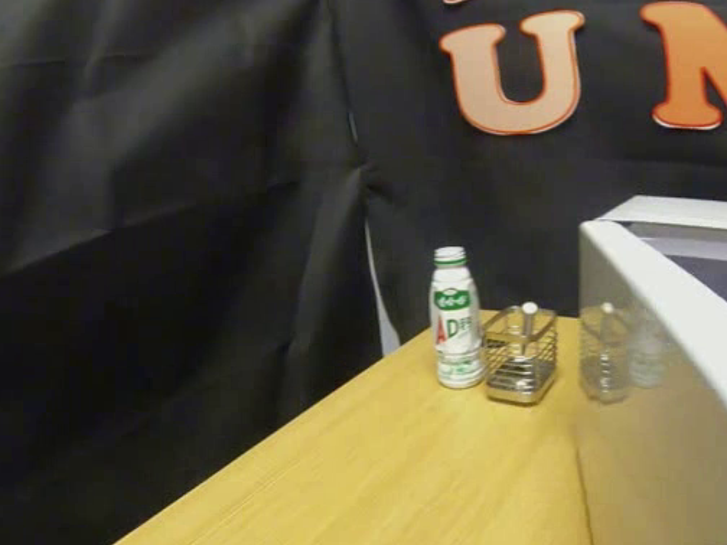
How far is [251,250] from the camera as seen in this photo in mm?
921

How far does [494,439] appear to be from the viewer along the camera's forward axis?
17.64 inches

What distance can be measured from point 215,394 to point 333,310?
1.108 ft

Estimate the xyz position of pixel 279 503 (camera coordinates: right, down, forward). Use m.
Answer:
(-0.094, 0.247, 0.403)

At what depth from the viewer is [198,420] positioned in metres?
0.837

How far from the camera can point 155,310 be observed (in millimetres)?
781

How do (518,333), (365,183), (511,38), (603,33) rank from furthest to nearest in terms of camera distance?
(365,183), (511,38), (603,33), (518,333)

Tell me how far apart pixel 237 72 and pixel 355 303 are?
2.146 feet

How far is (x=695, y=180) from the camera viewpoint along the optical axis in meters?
0.647

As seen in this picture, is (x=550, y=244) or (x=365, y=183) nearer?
(x=550, y=244)

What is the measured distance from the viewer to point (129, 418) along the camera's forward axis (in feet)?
2.426

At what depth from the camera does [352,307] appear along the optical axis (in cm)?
109.5

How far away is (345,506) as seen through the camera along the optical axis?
38.5 cm

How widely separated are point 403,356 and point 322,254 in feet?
1.315

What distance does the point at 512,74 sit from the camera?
2.681 ft

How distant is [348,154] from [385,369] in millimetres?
607

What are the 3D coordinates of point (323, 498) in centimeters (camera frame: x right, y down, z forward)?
(-4.8, 24.1, 40.3)

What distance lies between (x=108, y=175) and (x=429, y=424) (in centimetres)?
67.4

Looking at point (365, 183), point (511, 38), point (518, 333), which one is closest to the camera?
point (518, 333)

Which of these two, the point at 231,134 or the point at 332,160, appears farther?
the point at 332,160

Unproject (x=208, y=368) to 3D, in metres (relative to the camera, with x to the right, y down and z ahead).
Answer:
(-0.305, 0.193, 0.863)

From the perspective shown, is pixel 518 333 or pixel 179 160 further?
pixel 179 160

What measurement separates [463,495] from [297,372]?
0.673 metres
